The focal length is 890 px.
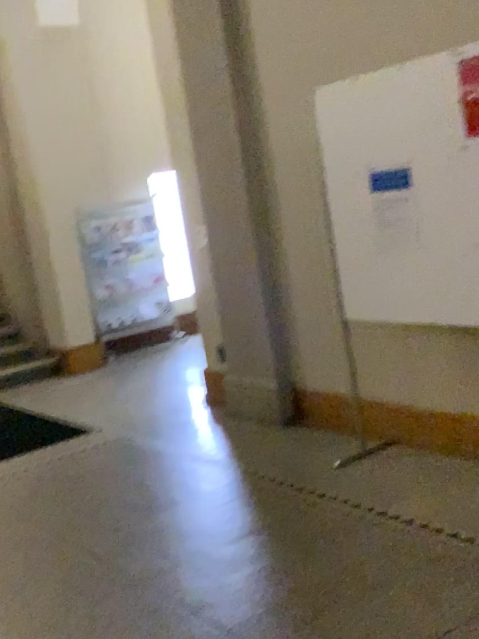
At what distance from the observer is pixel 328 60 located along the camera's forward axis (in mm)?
4769

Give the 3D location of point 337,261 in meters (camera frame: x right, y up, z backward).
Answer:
(0.51, 0.31, -4.68)

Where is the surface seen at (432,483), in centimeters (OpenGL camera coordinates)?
(88, -74, -412)

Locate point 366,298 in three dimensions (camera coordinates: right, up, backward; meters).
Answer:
(0.65, 0.11, -4.56)

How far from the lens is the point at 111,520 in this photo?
4.21 m

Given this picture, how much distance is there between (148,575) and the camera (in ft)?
11.7

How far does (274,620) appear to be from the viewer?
3.07 meters

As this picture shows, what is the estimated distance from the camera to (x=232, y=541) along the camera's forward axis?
3785 millimetres

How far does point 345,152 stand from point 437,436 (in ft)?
5.02

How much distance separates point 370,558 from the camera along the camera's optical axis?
11.3 feet

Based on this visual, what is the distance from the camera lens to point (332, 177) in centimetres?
460

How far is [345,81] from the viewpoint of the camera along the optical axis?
4.42 metres

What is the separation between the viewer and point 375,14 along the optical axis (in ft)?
14.5
